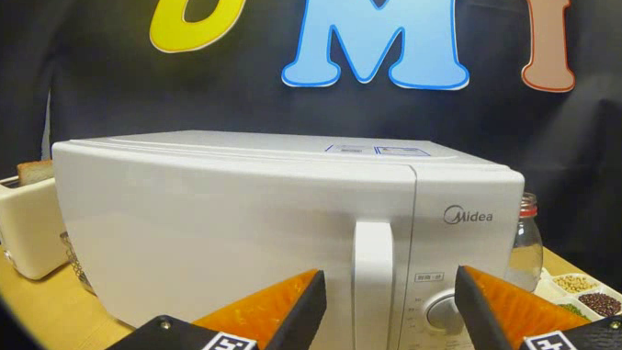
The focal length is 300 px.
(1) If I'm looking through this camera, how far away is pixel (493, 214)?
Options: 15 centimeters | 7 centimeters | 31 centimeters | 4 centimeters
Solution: 15 centimeters
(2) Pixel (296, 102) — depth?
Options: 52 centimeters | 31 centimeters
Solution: 52 centimeters
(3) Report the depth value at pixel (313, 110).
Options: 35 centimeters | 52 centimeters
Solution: 52 centimeters
